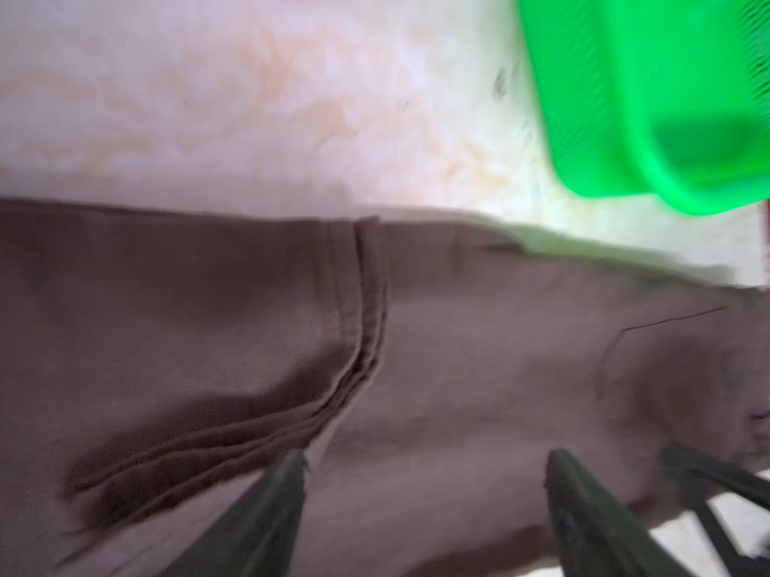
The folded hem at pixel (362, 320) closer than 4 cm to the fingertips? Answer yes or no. No.
